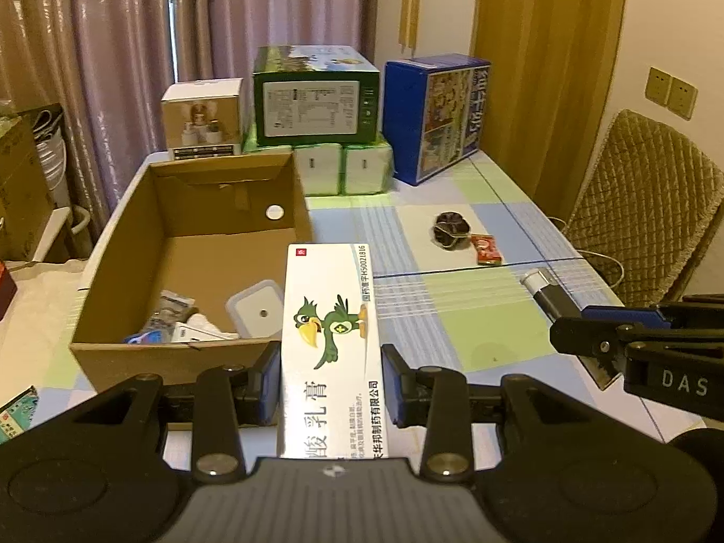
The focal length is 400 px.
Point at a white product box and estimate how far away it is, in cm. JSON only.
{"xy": [333, 396], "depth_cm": 13.7}
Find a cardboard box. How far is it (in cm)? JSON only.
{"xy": [195, 231], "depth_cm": 59.9}
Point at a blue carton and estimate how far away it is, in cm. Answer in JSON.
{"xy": [436, 98], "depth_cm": 67.3}
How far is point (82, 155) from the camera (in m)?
1.49
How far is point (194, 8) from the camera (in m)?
1.28
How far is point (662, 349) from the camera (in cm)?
10.6
